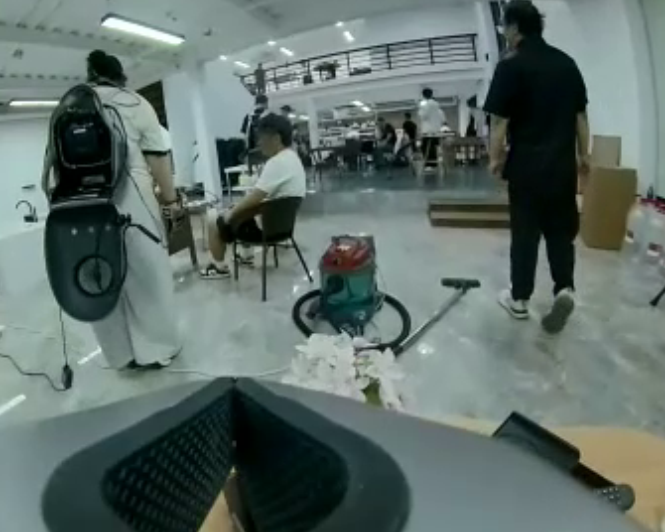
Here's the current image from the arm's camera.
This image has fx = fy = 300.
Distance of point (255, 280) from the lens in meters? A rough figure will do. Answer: 2.26 meters
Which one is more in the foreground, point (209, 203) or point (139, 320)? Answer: point (139, 320)
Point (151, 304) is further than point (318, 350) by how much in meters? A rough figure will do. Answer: 0.70 meters
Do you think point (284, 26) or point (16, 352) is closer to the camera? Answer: point (16, 352)
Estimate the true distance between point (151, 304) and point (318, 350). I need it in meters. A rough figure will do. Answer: 1.05 meters
